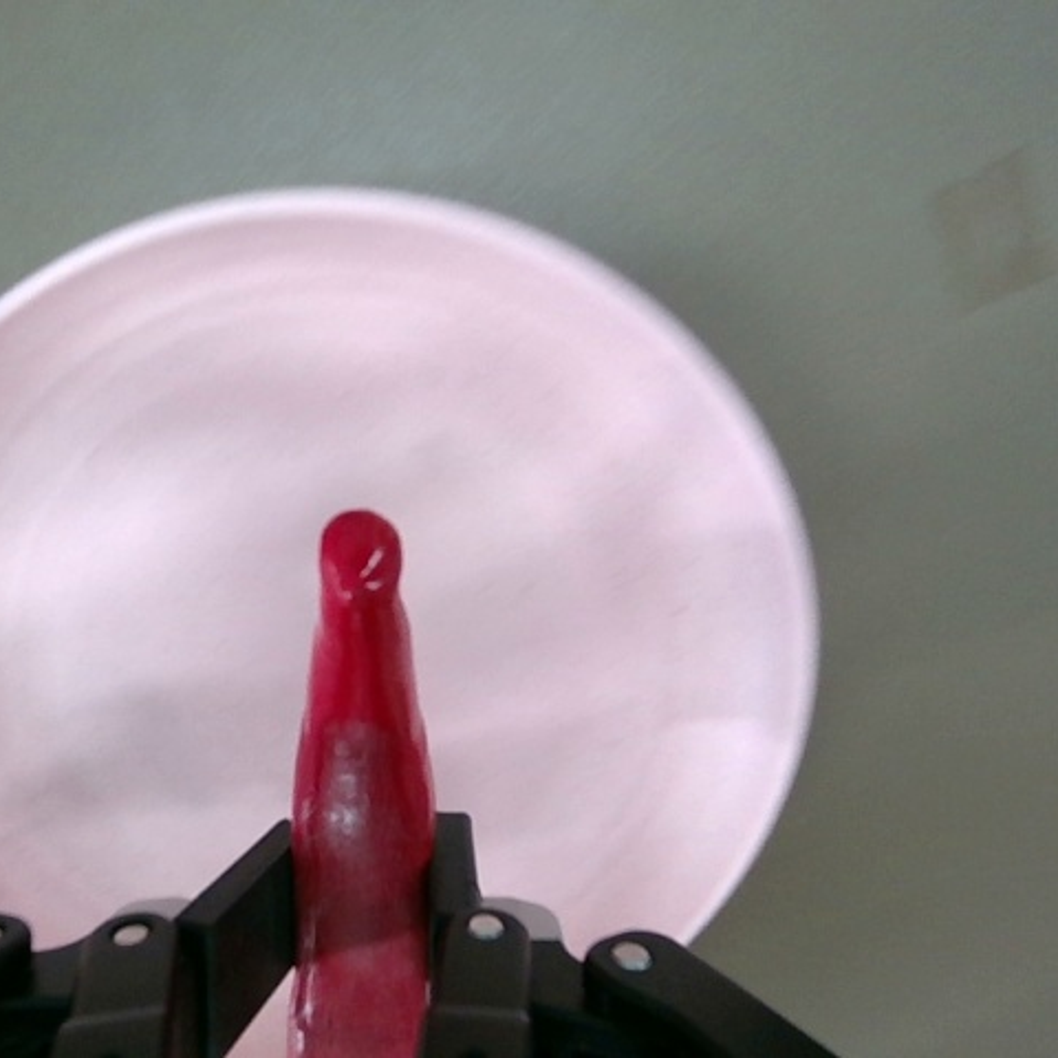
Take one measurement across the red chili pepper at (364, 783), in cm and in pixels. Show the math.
True size ≈ 2.2 cm
Endpoints: (294, 783), (431, 784)
Size in the image = √((431 - 294)² + (784 - 783)²) = 137 px
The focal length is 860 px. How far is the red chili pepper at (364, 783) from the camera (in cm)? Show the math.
Distance = focal length · true size / size in the image = 860 · 2.2 / 137 = 13.8 cm
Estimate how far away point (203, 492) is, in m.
0.178
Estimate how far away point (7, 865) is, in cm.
18.9
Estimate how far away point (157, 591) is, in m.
0.183
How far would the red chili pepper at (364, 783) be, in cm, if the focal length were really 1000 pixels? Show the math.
Distance = focal length · true size / size in the image = 1000 · 2.2 / 137 = 16.1 cm
